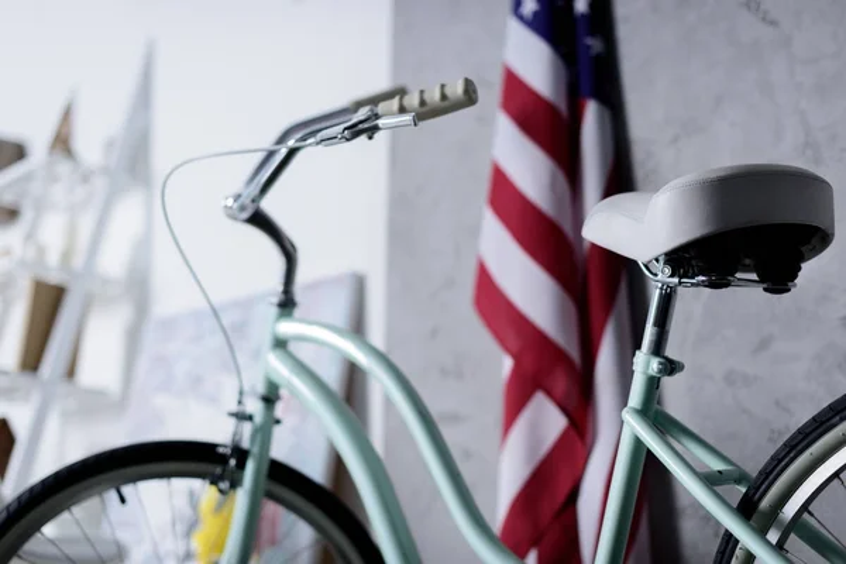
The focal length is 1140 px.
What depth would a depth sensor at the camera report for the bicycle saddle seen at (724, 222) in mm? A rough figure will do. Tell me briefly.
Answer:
Estimated at 1026 mm.
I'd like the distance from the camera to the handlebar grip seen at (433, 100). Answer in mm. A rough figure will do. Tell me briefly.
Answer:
Roughly 1125 mm from the viewpoint.
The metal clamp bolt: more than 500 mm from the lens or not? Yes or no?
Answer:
Yes.
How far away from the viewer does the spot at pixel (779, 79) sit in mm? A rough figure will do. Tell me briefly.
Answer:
Around 1431 mm.
